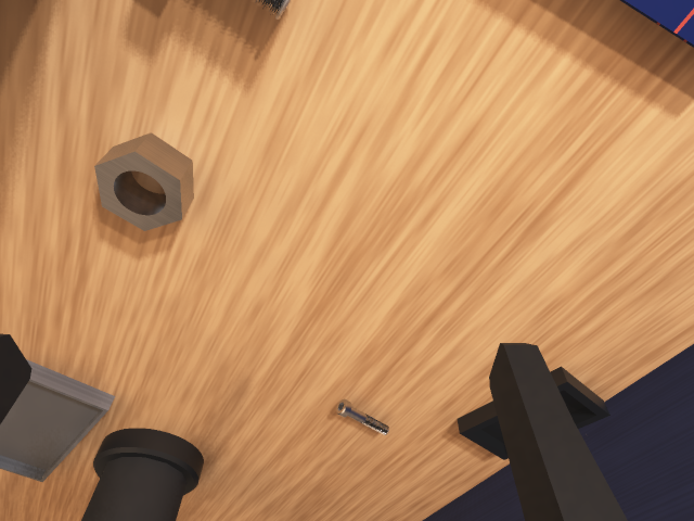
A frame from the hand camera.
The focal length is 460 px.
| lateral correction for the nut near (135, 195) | 3.6 in to the left. |
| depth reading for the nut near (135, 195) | 9.2 in. |
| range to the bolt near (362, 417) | 13.9 in. |
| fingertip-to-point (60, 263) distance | 9.3 in. |
